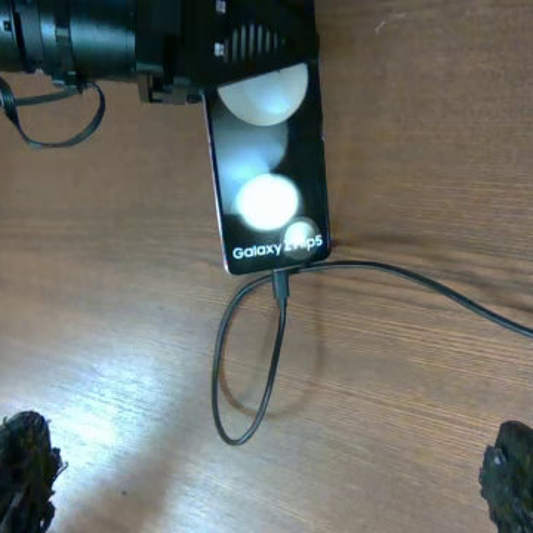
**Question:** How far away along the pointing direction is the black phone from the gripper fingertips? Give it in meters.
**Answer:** Around 0.230 m forward.

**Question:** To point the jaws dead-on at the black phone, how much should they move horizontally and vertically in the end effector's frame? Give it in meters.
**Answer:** That's 0.006 m left and 0.010 m up.

